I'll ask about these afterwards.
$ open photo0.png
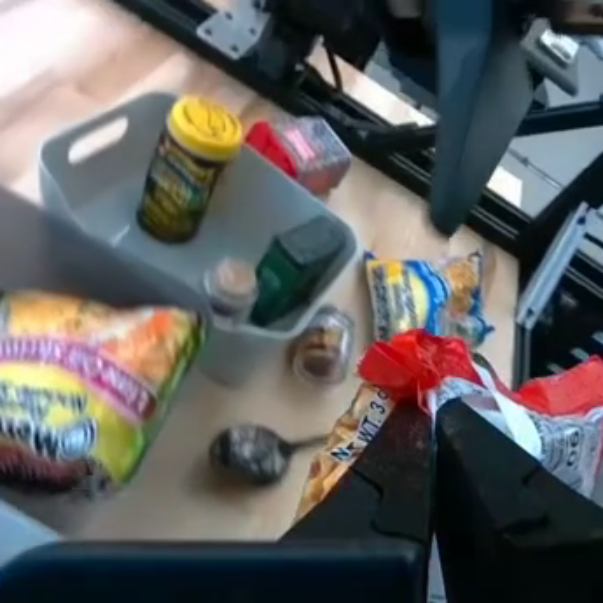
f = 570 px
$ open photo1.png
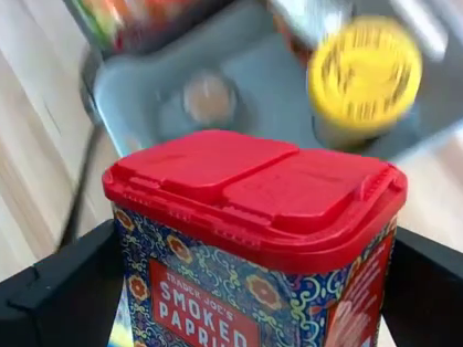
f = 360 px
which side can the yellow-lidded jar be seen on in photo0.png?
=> left
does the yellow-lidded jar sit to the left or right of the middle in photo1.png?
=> right
